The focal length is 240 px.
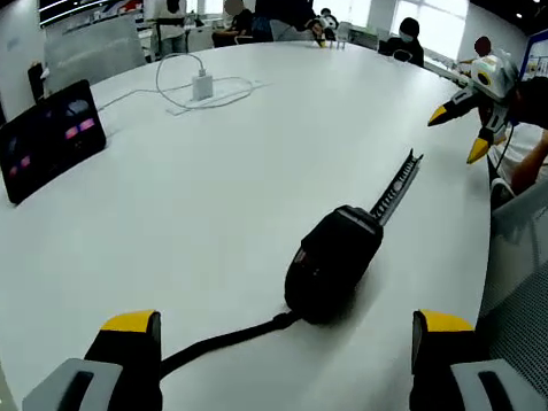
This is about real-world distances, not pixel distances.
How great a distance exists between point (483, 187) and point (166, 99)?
0.729 metres

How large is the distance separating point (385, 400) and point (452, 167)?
43.5cm

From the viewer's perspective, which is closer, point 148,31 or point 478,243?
point 478,243

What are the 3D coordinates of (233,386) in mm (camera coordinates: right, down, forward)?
(-34, 137, 146)

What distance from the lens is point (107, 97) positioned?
21.93 inches

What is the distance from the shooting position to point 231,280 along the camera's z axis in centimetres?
21.3

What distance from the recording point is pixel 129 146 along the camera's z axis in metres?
0.361

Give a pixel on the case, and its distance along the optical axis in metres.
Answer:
[332, 261], 0.144 metres

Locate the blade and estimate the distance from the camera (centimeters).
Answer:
(395, 185), 30.8 centimeters

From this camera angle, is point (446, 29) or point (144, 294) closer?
point (144, 294)

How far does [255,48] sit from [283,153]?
38.21 inches

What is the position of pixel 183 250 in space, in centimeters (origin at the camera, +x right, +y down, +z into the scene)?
(-9.2, 4.5, 23.1)

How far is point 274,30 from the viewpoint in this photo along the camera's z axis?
4.054 feet

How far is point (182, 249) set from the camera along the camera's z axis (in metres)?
0.232

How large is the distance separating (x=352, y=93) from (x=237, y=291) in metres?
0.615

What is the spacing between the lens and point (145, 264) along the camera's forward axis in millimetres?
215

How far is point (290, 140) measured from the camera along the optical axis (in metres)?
0.389

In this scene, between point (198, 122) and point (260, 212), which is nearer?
point (260, 212)

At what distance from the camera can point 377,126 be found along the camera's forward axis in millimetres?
464
